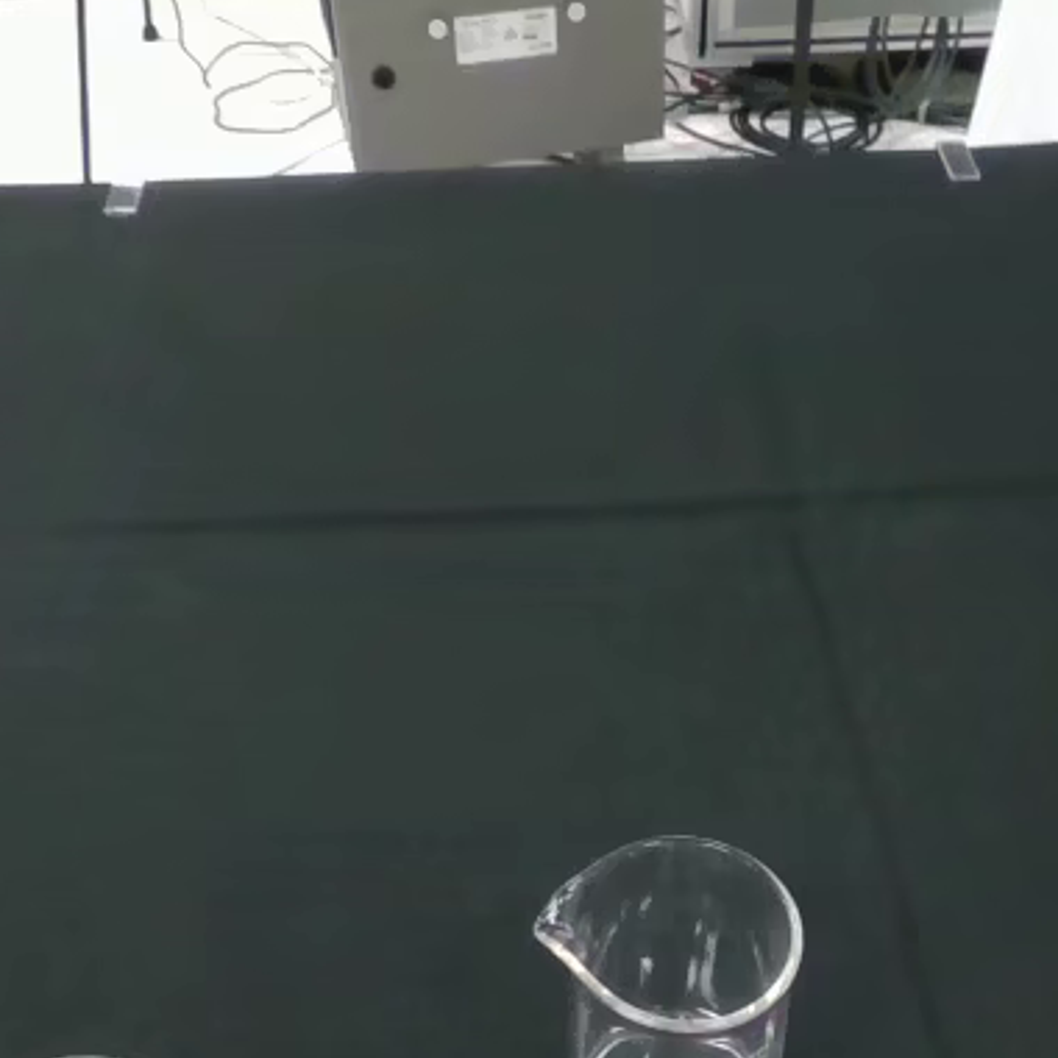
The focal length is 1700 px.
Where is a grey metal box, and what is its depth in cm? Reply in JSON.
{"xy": [488, 37], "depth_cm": 207.1}
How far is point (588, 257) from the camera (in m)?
0.95
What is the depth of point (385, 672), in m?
0.70
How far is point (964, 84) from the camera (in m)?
2.40
